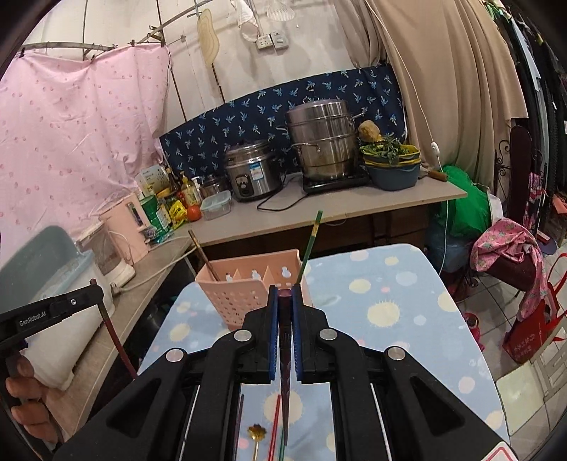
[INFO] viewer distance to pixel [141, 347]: 60.9 cm
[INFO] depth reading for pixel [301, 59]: 96.1 cm
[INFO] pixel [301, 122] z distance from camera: 76.3 cm
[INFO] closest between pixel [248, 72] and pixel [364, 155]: Pixel [364, 155]
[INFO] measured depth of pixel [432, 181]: 74.7 cm
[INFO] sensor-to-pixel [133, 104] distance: 81.5 cm
